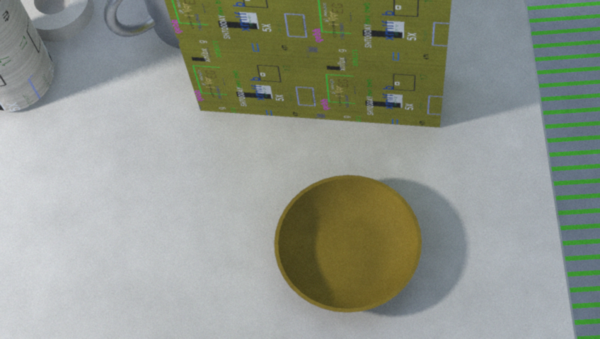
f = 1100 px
[request] What distance is the bowl seen at 347,244 from the camera at? Tell me briefly.
[reply] Roughly 831 mm from the viewpoint.
[request] Depth reading at pixel 454,50? Tell me briefly.
[reply] Roughly 900 mm.
[request] Looking at this photo, what's the depth of pixel 468,224? Tell me briefly.
[reply] Looks like 835 mm.
[request] Work out how far pixel 85,290 is from the camera's viewpoint. Tell me briefly.
[reply] It's roughly 834 mm from the lens.
